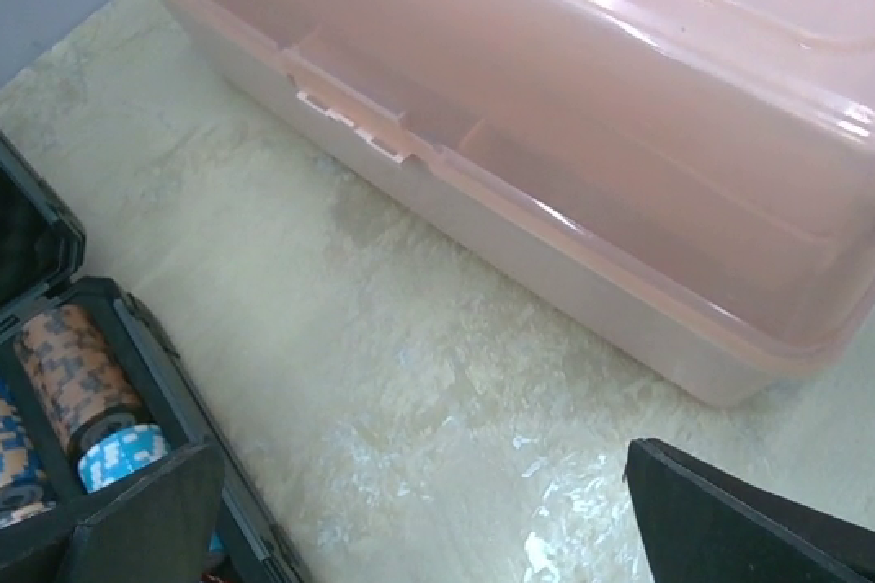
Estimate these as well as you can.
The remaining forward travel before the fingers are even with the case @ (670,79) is 10 cm.
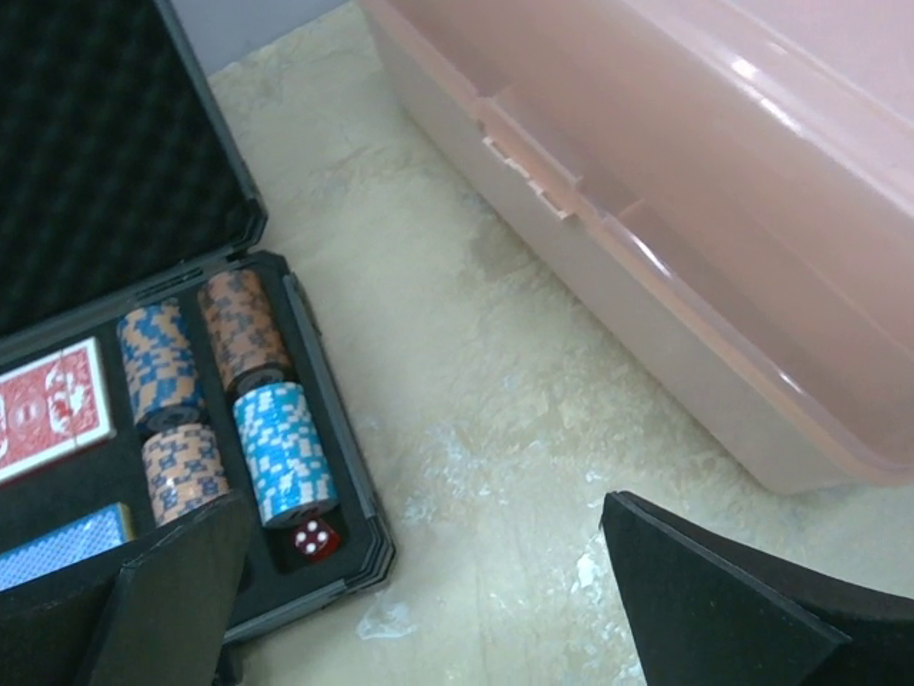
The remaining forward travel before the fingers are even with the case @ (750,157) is 12 cm.
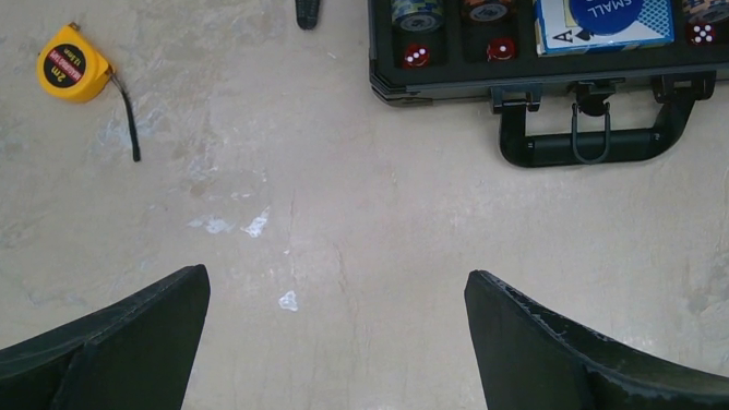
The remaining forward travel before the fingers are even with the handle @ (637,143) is 19 cm.
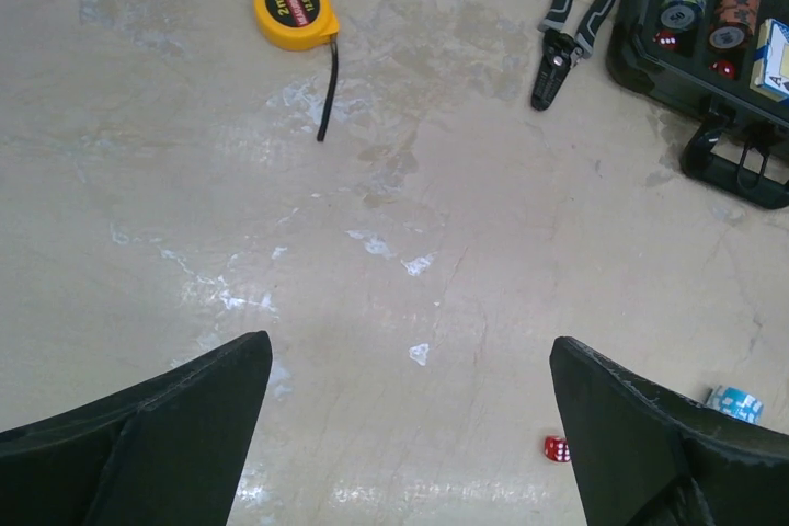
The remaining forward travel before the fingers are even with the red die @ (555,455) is 6 cm.
